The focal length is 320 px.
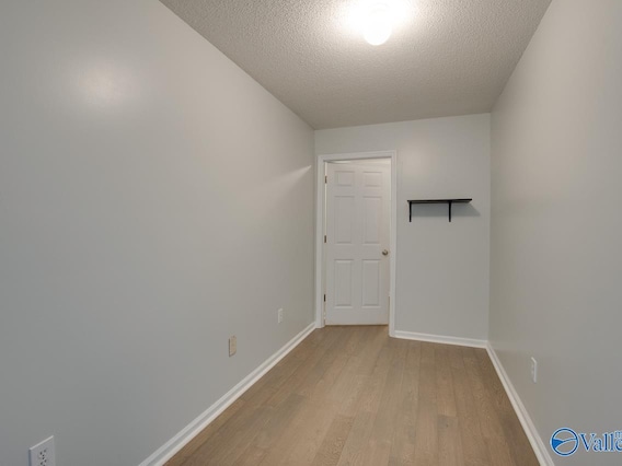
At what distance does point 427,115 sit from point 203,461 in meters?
3.35

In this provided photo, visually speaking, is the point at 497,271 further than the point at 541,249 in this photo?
Yes

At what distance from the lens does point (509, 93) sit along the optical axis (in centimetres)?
244

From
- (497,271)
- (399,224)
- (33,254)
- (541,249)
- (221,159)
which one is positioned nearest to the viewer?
(33,254)

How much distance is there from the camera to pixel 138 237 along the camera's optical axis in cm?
151

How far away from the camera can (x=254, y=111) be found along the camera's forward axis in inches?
98.6

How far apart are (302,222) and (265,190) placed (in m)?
0.87

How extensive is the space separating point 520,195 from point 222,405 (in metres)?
2.38

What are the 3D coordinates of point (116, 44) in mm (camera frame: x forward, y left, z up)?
(1385, 839, 815)

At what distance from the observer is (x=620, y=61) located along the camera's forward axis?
1032mm

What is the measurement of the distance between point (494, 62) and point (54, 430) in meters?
3.06

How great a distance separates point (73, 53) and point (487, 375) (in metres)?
3.25

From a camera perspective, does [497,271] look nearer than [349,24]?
No

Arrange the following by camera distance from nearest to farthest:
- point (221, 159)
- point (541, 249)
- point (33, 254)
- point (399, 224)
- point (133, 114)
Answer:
1. point (33, 254)
2. point (133, 114)
3. point (541, 249)
4. point (221, 159)
5. point (399, 224)

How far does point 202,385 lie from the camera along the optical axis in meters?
1.93

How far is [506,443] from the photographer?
1789 millimetres

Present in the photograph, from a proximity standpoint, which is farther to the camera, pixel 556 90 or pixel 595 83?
pixel 556 90

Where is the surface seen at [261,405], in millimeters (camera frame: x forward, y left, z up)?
(2156, 333, -1147)

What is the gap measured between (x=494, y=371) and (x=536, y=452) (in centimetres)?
104

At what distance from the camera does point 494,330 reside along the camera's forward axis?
292cm

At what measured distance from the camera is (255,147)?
2.51 m

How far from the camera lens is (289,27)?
72.0 inches

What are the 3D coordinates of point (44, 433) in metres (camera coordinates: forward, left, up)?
(1.14, 0.94, -0.71)
